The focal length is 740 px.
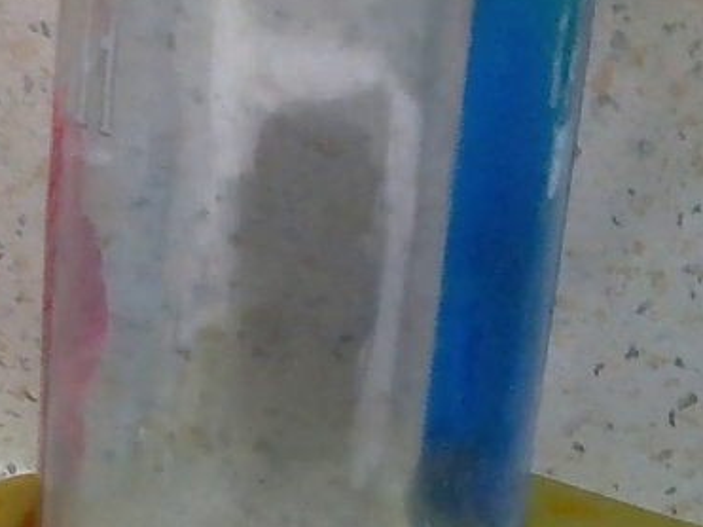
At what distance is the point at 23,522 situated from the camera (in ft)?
0.249

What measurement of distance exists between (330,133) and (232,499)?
0.061m

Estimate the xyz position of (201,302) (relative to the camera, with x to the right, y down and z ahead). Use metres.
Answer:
(-0.024, 0.006, 0.116)

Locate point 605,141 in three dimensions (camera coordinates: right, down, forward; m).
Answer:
(0.040, -0.020, 0.123)

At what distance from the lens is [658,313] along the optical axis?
0.128 meters

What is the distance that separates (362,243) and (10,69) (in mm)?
61

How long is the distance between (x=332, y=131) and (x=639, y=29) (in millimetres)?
51

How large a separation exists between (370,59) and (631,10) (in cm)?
4.2

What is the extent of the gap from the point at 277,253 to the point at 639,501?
0.073 meters

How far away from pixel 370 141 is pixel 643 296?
0.051 metres

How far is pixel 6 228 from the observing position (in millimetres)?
111

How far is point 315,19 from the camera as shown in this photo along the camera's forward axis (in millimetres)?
114

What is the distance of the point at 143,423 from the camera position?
117 mm

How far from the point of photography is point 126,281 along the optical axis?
11.4 centimetres

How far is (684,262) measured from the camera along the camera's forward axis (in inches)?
5.01

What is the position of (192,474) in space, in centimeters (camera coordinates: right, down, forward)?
(-2.6, 3.4, 11.9)

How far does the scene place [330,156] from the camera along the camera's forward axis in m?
0.117

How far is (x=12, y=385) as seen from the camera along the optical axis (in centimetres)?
11.3
